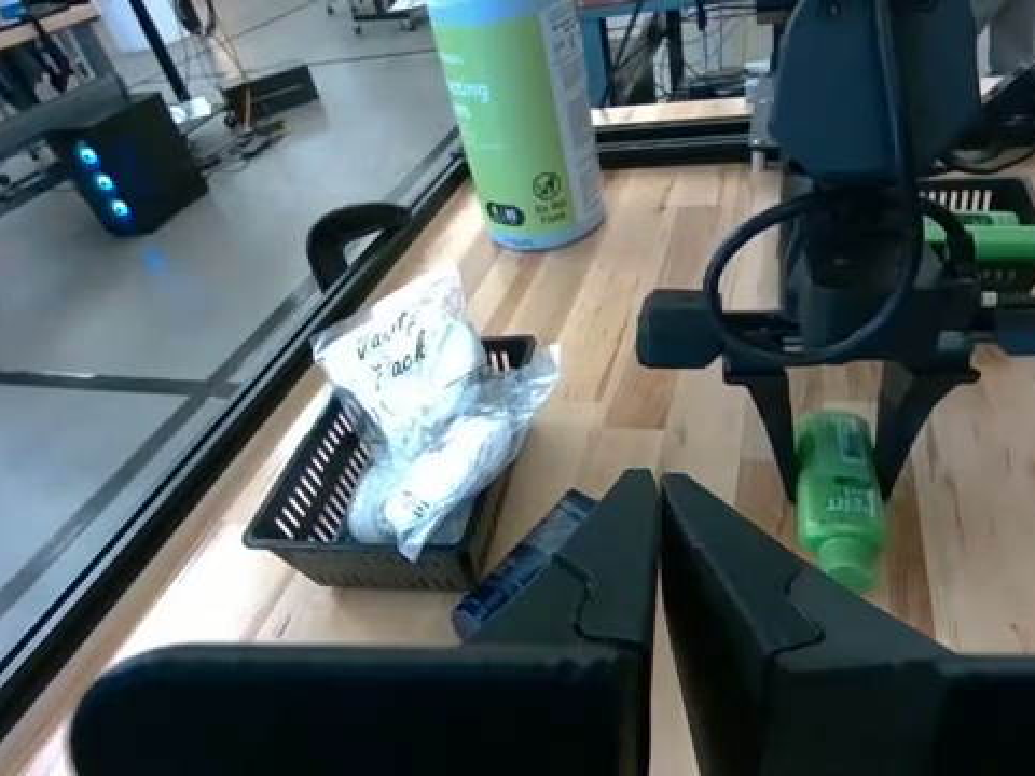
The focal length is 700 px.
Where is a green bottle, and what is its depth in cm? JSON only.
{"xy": [839, 514], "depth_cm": 31.0}
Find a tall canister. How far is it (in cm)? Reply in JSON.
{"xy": [509, 44], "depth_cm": 50.4}
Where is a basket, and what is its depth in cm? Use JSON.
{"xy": [298, 520], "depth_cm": 35.9}
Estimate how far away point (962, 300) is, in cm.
28.9
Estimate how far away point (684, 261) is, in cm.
56.0
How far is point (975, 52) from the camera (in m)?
0.216
